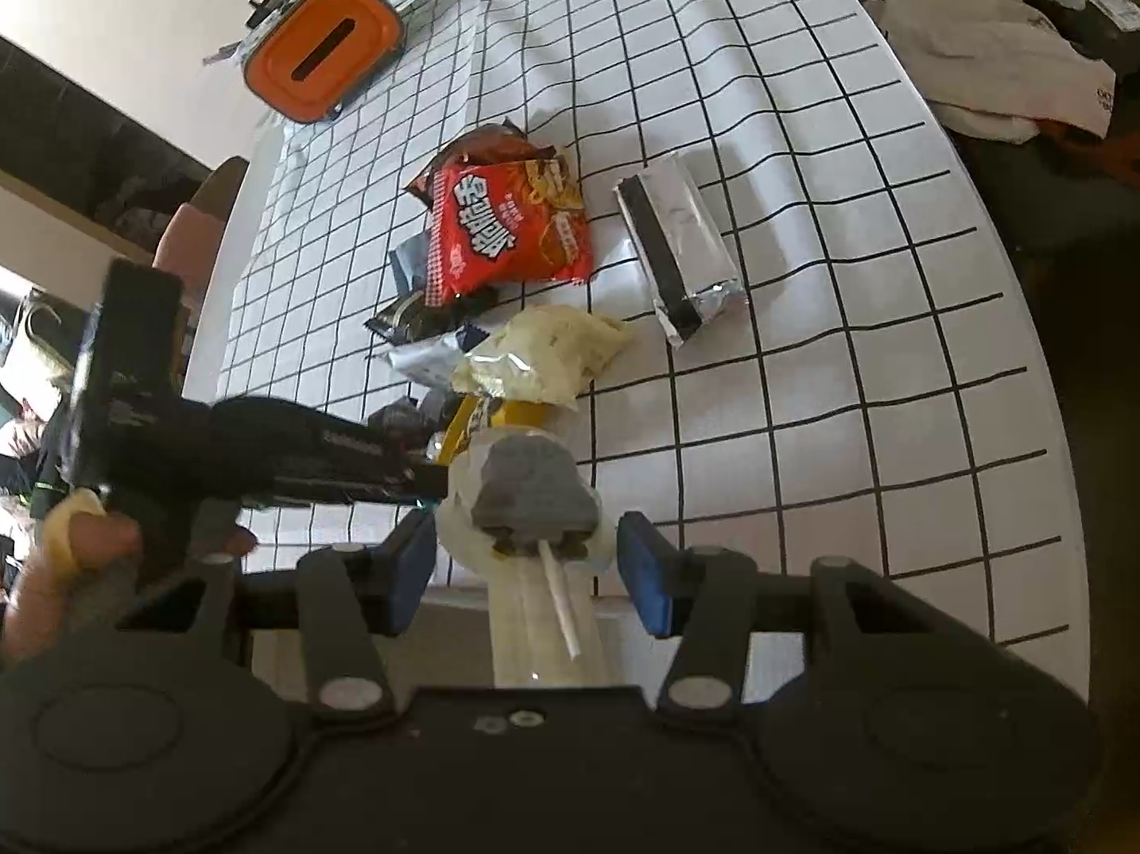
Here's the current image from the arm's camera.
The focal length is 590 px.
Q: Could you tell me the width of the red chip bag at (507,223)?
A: 9.9 centimeters
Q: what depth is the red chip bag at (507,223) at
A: Somewhere near 34.9 centimeters.
